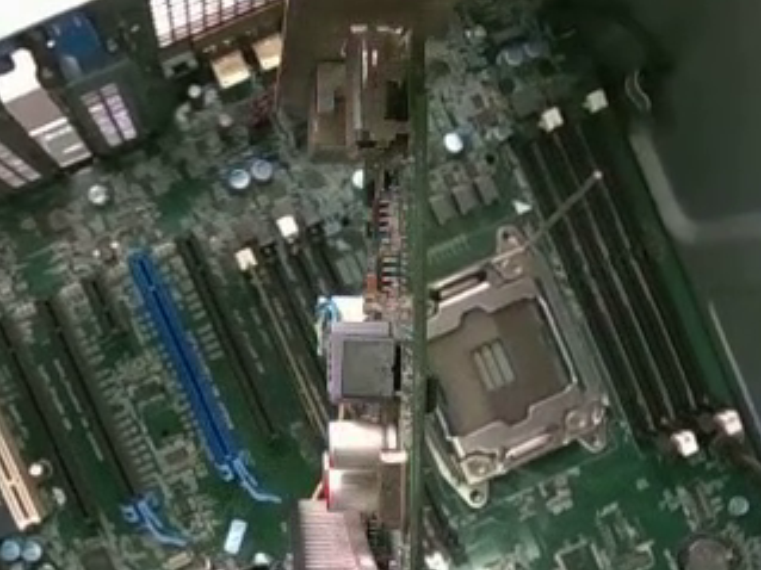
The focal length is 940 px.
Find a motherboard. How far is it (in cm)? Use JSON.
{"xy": [113, 394], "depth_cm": 38.3}
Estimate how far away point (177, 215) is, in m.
0.385
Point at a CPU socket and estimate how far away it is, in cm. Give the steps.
Position in the image: (511, 358)
Edge pixels: (471, 267), (534, 457)
Size in pixels = sqrt((534 - 471)^2 + (457 - 267)^2) = 200 px
Actual size ≈ 8.3 cm
Depth = focal length * actual size / size in pixels = 940 * 8.3 / 200 = 39.0 cm
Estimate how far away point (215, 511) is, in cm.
38.6
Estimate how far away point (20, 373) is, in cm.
37.4
